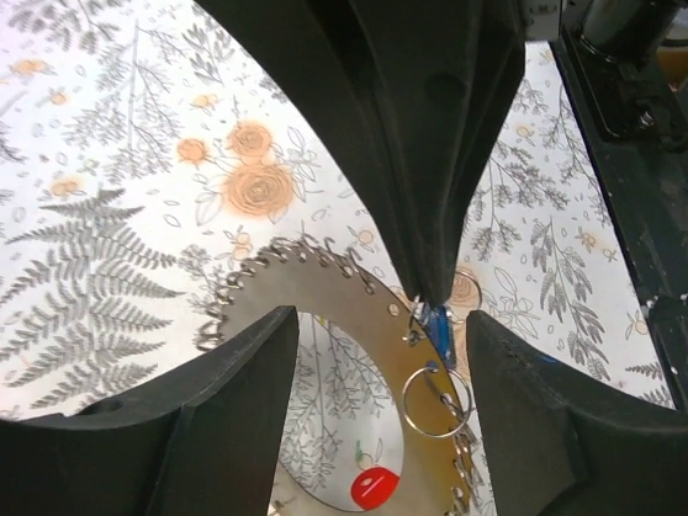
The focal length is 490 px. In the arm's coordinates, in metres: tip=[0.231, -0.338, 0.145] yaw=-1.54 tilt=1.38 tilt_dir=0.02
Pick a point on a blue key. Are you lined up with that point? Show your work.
Blue key: pixel (435, 331)
Spot straight below the gripper: (376, 339)
Offset right in the image ≈ 0.018 m
Offset up in the image ≈ -0.001 m
Image right, in the arm's axes = (cos(yaw), sin(yaw)) = (cos(-1.54), sin(-1.54)) = (0.031, -1.000)
Image up, in the arm's axes = (-sin(yaw), cos(yaw)) = (1.000, 0.031)
Move = offset right × image right + offset up × image up = 0.018 × (0.031, -1.000) + (-0.001) × (1.000, 0.031) = (0.000, -0.018) m
Goal = tip + move = (0.231, -0.338) + (0.000, -0.018) = (0.231, -0.356) m
Distance to move = √(0.000² + (-0.018)²) = 0.018 m
Lined up (within 0.02 m)? 0.018 < 0.02, so yes
